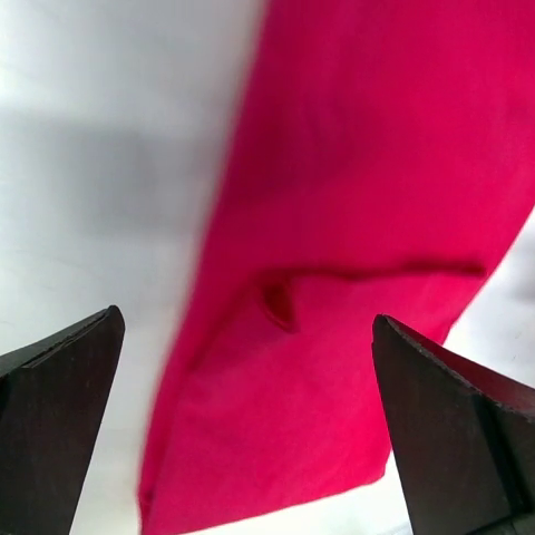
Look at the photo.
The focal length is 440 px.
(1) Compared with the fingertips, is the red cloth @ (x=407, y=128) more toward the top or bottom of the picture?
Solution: top
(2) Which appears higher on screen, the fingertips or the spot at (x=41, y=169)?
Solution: the spot at (x=41, y=169)
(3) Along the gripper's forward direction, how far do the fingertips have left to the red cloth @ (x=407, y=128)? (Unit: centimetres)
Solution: 10.8
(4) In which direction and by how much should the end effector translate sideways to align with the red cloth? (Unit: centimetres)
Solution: 7.5 to the right
